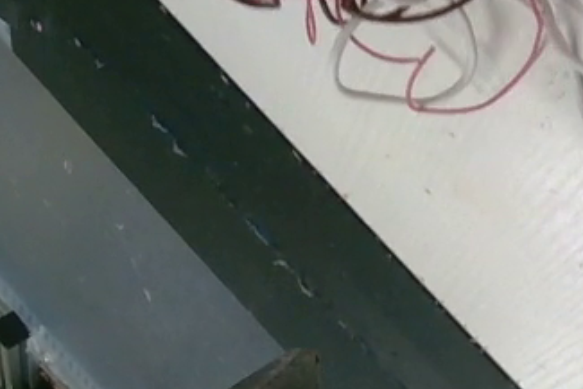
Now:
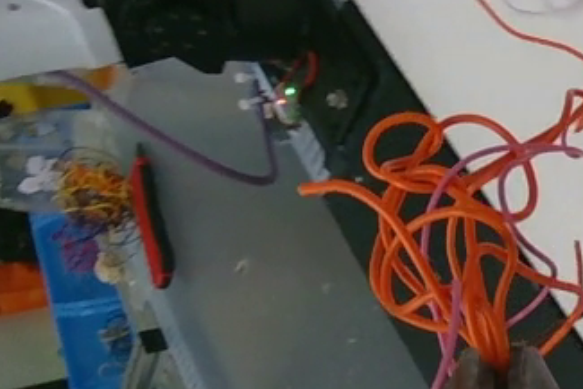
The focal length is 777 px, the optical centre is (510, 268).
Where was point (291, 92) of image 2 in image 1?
out of view
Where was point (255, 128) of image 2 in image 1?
out of view
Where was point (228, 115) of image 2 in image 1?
out of view
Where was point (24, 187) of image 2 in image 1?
out of view
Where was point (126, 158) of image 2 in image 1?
out of view
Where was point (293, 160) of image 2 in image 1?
out of view
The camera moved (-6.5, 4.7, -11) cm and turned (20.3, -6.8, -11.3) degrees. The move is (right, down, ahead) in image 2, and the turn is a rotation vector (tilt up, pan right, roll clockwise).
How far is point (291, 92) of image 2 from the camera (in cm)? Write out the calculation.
Same point in image 1: out of view, so can't triangulate
Depth ≈ 57.4 cm
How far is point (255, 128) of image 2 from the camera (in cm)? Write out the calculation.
Same point in image 1: out of view, so can't triangulate
Depth ≈ 64.1 cm
